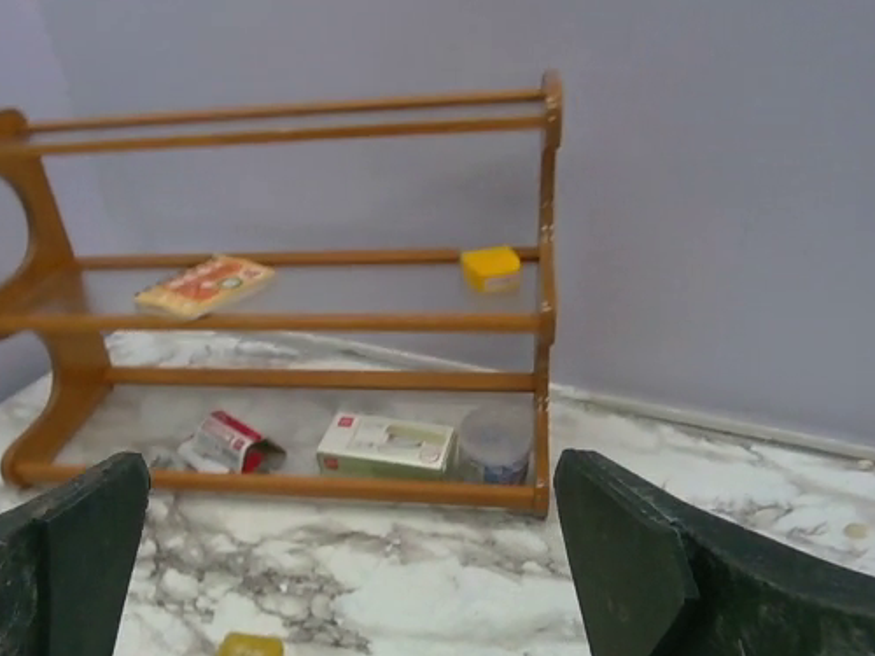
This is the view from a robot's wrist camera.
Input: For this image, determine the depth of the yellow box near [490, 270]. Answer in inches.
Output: 21.7
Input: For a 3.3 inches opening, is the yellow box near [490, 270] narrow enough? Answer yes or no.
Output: Yes
